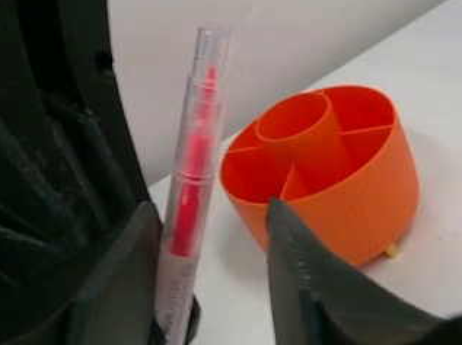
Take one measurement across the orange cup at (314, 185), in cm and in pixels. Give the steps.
Physical size: about 13.3 cm
Edges: (244, 221), (406, 141)
Apparent size = sqrt((406 - 244)^2 + (221 - 141)^2) = 181 px
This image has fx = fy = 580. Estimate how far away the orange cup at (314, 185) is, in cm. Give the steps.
Distance = focal length * physical size / apparent size = 580 * 13.3 / 181 = 42.6 cm
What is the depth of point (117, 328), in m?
0.096
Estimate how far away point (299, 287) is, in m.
0.088
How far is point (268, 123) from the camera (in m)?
0.467
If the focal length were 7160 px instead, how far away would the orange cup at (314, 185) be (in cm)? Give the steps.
Distance = focal length * physical size / apparent size = 7160 * 13.3 / 181 = 526.1 cm
